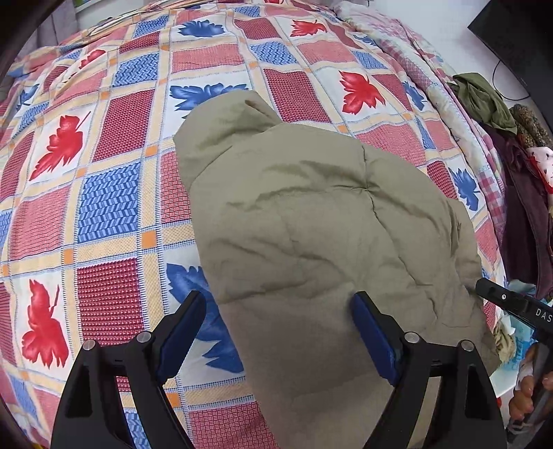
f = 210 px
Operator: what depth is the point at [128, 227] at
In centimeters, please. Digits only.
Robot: 19
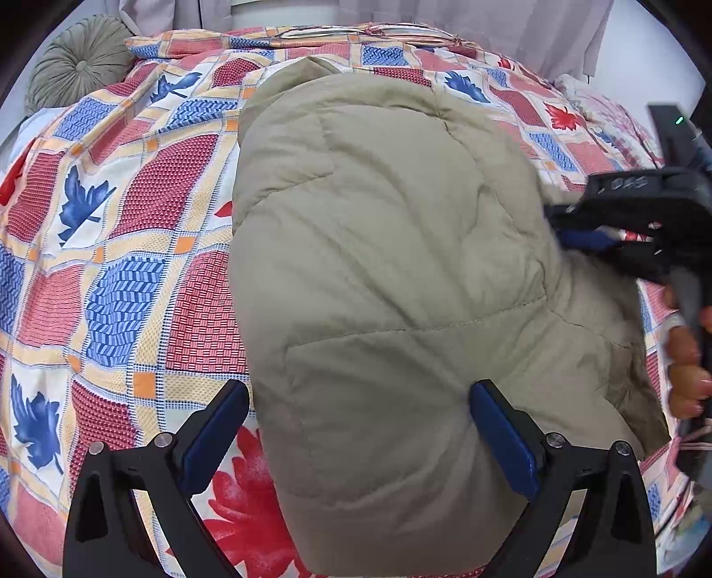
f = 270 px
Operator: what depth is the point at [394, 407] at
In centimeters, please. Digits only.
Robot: 10
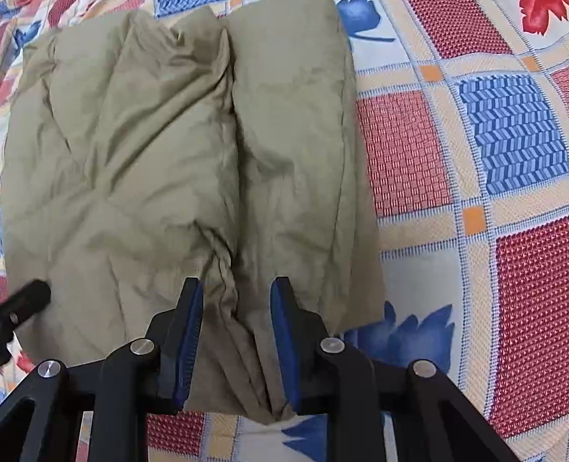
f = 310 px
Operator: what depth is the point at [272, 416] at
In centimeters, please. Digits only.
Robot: 11
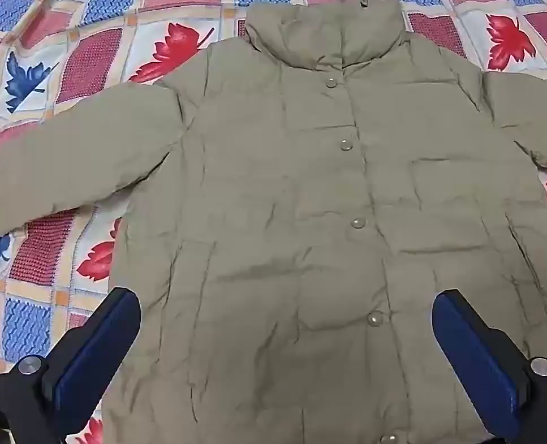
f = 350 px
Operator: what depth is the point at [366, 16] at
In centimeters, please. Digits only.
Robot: 42
